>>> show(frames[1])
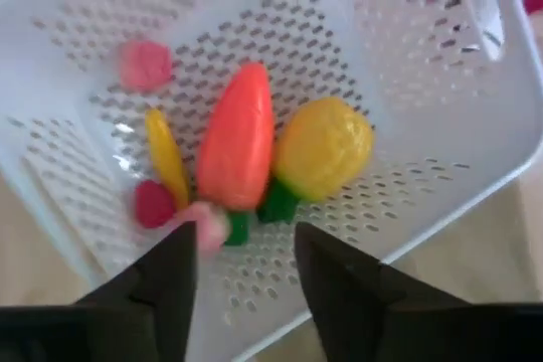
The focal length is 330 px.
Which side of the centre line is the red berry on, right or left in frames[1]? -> left
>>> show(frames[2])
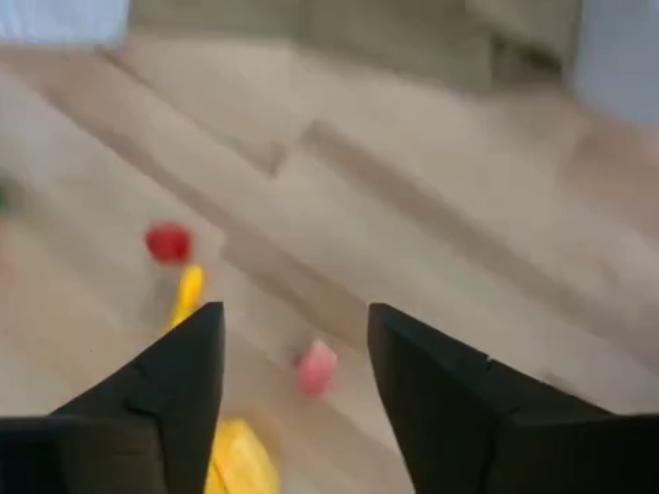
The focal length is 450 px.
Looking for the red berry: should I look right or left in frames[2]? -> left
